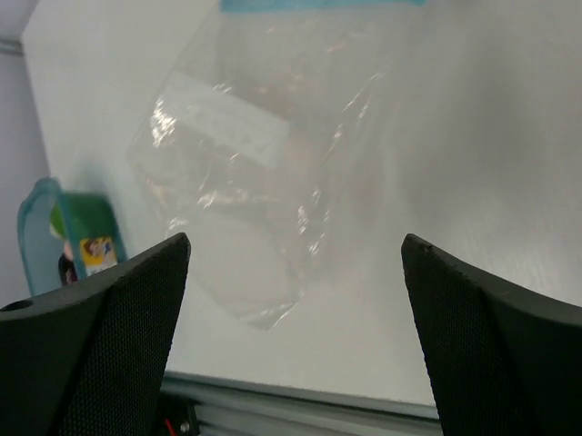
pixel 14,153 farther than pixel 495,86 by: 52 cm
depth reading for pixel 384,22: 28 cm
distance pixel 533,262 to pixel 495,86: 13 cm
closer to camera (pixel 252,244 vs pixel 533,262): Pixel 533,262
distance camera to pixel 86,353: 8 cm
